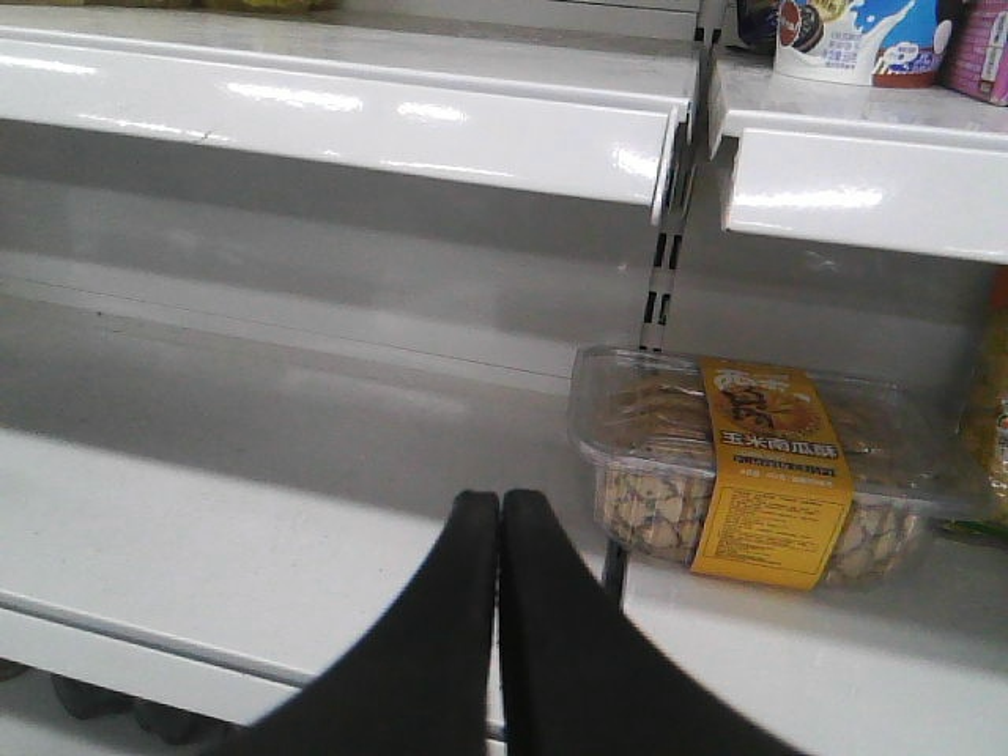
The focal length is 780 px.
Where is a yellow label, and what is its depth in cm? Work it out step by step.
Position in the image: (785, 487)
Edges: (717, 471), (849, 477)
Span in the image = √((849 − 717)² + (477 − 471)²) = 132 px
Actual span ≈ 7.3 cm
Distance from the camera = focal length × actual span ÷ span in the image = 780 × 7.3 ÷ 132 = 43.1 cm
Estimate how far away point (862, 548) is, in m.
0.46
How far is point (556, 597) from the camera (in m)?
0.09
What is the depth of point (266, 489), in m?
0.55
